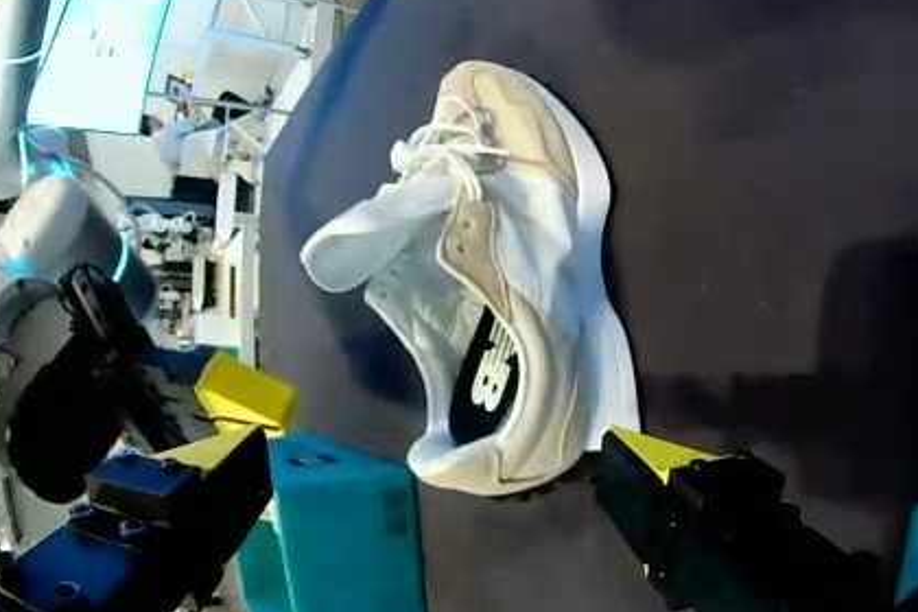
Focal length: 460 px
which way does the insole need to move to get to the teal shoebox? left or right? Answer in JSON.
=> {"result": "left"}
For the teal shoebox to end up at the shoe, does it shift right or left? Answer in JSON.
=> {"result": "right"}
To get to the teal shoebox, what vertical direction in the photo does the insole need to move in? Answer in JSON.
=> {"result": "down"}
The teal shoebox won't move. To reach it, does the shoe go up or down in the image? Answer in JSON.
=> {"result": "down"}
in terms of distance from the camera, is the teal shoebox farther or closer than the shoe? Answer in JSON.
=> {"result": "farther"}
